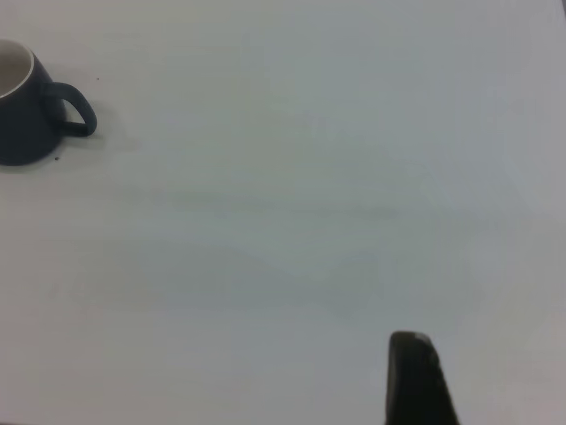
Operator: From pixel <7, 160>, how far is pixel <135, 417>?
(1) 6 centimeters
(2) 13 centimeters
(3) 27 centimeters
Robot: 3
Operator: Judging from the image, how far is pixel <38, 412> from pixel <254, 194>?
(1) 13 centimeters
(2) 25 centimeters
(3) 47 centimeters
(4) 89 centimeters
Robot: 2
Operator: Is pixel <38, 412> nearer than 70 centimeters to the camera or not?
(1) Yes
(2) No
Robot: 1
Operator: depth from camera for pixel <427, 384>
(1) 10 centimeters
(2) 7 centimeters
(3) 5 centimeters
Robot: 1
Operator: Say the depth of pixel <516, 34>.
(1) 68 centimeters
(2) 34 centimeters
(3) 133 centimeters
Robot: 1
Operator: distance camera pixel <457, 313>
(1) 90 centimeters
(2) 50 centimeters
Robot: 2
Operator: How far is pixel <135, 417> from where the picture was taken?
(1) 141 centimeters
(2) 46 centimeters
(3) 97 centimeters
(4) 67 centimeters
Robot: 2
